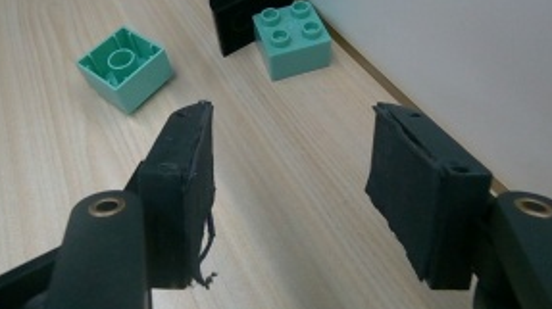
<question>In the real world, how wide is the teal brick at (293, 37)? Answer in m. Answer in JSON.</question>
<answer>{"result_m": 0.032}</answer>
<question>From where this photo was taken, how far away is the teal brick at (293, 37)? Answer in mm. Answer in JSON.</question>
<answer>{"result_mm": 204}</answer>
